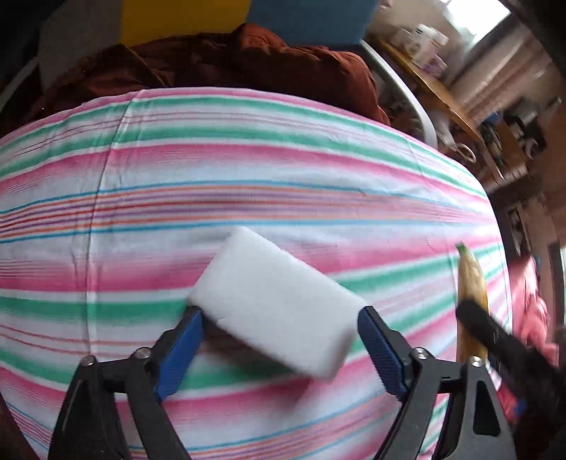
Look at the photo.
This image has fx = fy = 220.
Edge to edge, how wide is the white foam block at [260, 294]? [metres]
about 0.057 m
